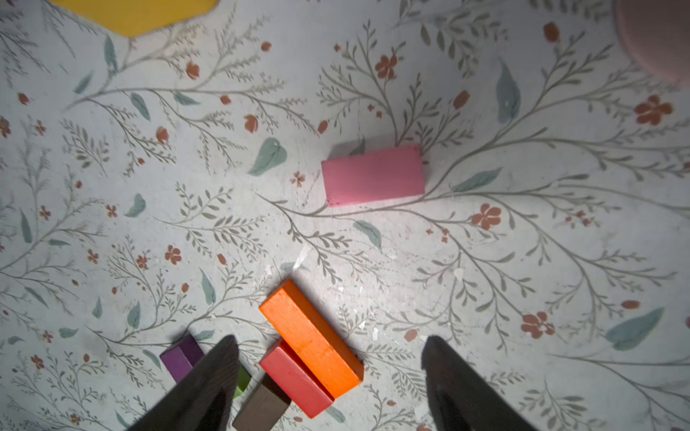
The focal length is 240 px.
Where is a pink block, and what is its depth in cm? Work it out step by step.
Position in the image: (373, 175)
Endpoints: (324, 184), (423, 168)
Size in the image = √((423 − 324)² + (184 − 168)²) = 100 px
True size ≈ 6.0 cm
Distance = focal length × true size ÷ size in the image = 240 × 6.0 ÷ 100 = 14.4 cm
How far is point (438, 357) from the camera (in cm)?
8.4
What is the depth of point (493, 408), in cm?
6.1
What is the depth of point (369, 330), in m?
0.18
